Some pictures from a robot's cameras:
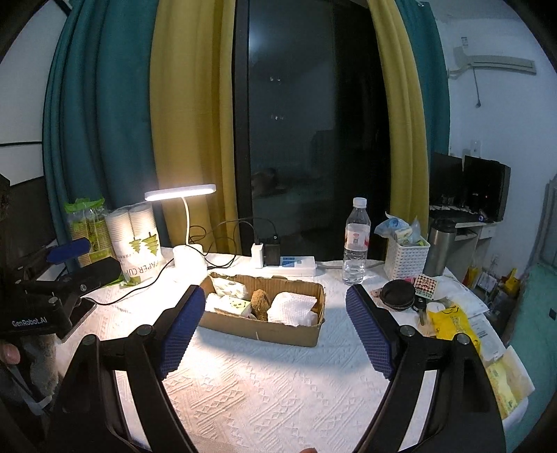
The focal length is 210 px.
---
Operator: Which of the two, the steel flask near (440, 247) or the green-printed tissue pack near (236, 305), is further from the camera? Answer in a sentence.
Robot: Out of the steel flask near (440, 247) and the green-printed tissue pack near (236, 305), the one further from the camera is the steel flask.
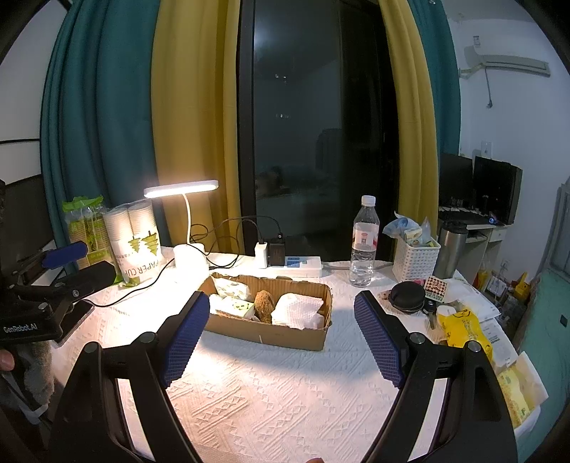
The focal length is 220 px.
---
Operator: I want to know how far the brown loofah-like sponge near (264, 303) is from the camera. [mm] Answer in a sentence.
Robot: As far as I can tell, the brown loofah-like sponge near (264, 303) is 393 mm from the camera.
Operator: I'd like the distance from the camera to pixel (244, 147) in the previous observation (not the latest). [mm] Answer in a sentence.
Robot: Pixel (244, 147) in the previous observation (not the latest) sits 873 mm from the camera.
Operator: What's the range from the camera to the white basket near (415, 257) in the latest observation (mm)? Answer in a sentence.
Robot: Relative to the camera, the white basket near (415, 257) in the latest observation sits at a depth of 466 mm.
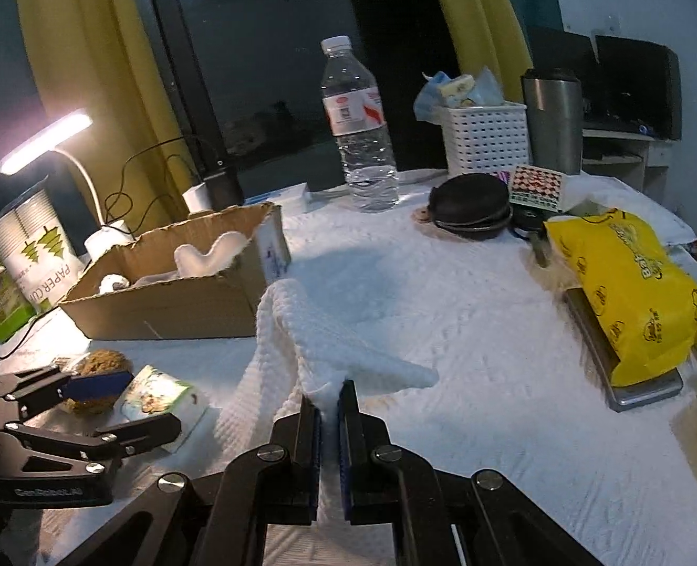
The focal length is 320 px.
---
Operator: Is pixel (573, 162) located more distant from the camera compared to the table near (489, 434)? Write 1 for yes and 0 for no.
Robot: 1
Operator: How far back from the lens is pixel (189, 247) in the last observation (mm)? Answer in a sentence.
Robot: The distance between the lens and pixel (189, 247) in the last observation is 246 mm.
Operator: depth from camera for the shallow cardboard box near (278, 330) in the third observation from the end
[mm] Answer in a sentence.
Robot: As far as I can tell, the shallow cardboard box near (278, 330) in the third observation from the end is 340 mm from the camera.
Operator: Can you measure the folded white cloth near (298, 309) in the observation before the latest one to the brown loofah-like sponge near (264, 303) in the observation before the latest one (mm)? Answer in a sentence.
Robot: As the crow flies, the folded white cloth near (298, 309) in the observation before the latest one to the brown loofah-like sponge near (264, 303) in the observation before the latest one is 69 mm.
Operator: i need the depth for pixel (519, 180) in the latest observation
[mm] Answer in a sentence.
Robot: Along the camera's viewing axis, pixel (519, 180) in the latest observation is 306 mm out.
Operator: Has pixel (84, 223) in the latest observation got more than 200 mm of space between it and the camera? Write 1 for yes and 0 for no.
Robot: 1
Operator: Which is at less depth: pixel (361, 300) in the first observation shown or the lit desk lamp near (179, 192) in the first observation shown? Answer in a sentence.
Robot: The nearer to the camera, of pixel (361, 300) in the first observation shown and the lit desk lamp near (179, 192) in the first observation shown, is pixel (361, 300) in the first observation shown.
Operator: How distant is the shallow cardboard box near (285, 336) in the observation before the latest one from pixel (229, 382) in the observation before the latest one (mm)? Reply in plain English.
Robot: Straight-line distance, pixel (229, 382) in the observation before the latest one to the shallow cardboard box near (285, 336) in the observation before the latest one: 123 mm.
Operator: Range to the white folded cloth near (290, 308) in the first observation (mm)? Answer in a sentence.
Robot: The white folded cloth near (290, 308) in the first observation appears at a camera distance of 363 mm.
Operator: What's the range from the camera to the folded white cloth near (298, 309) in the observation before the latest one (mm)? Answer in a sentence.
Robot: The scene depth at the folded white cloth near (298, 309) in the observation before the latest one is 358 mm.
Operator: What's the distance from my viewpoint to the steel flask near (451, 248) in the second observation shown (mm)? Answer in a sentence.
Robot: The image puts the steel flask near (451, 248) in the second observation shown at a depth of 456 mm.
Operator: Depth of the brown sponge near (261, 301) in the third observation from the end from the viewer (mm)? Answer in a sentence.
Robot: From the lens, the brown sponge near (261, 301) in the third observation from the end is about 403 mm away.
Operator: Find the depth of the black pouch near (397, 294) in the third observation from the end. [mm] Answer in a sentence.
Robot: In camera coordinates, the black pouch near (397, 294) in the third observation from the end has a depth of 410 mm.
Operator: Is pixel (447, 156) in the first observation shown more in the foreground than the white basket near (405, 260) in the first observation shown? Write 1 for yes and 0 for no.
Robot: 0
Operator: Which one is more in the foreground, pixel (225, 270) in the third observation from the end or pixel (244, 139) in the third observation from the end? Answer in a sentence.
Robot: Between pixel (225, 270) in the third observation from the end and pixel (244, 139) in the third observation from the end, the one closer to the camera is pixel (225, 270) in the third observation from the end.
